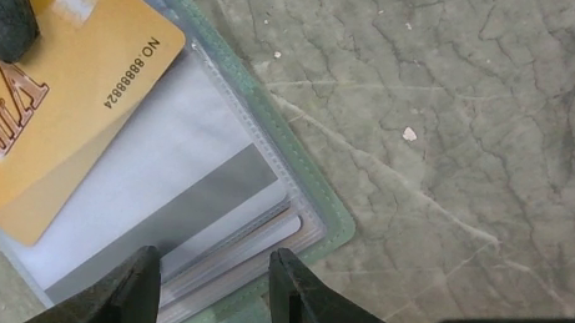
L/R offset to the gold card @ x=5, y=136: left: 6.3 cm
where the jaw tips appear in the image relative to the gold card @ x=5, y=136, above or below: below
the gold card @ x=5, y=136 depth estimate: 14.2 cm
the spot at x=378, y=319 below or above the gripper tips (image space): below
